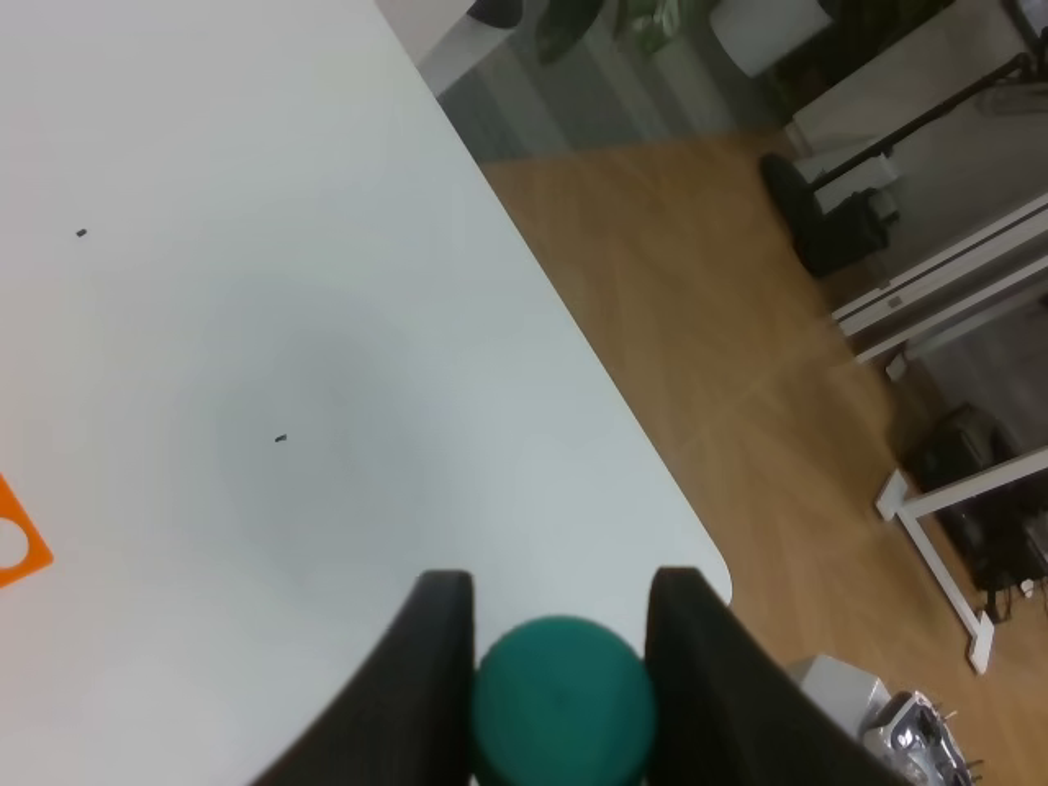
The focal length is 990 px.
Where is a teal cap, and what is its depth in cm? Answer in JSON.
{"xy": [565, 713], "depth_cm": 10.3}
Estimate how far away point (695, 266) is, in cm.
207.7
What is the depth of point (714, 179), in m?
2.412
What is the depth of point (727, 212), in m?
2.378
